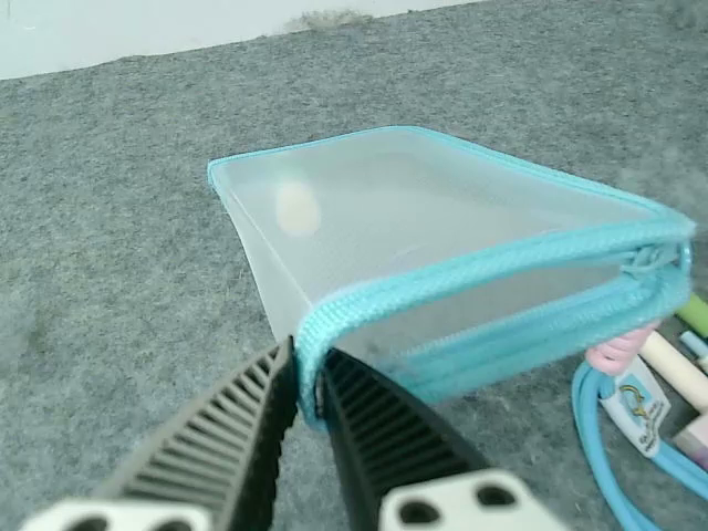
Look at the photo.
Now find how far the surface at x=127, y=292 is from the surface at x=189, y=135.
Options: 216 millimeters | 134 millimeters
=> 134 millimeters
distance camera the surface at x=189, y=135
Options: 686 millimeters | 348 millimeters
=> 348 millimeters
Estimate how far the surface at x=376, y=396 lies from the surface at x=472, y=59 in the physical scene.
Options: 490 millimeters | 347 millimeters | 246 millimeters | 692 millimeters
=> 347 millimeters
I'd like the distance from the camera to the surface at x=393, y=458.
Options: 140 millimeters | 52 millimeters | 86 millimeters
=> 86 millimeters
For the surface at x=220, y=436 and the surface at x=169, y=391, which is farther from the camera?
Options: the surface at x=220, y=436 | the surface at x=169, y=391
=> the surface at x=169, y=391
How far is the surface at x=393, y=458 from the surface at x=169, y=391?
Options: 103 millimeters | 169 millimeters | 277 millimeters
=> 169 millimeters
Which of the surface at x=376, y=396 and the surface at x=127, y=292 is the camera farther from?
Options: the surface at x=127, y=292 | the surface at x=376, y=396
=> the surface at x=127, y=292
Tell me the distance between the camera and the surface at x=472, y=59.
Options: 384 millimeters | 759 millimeters
=> 384 millimeters
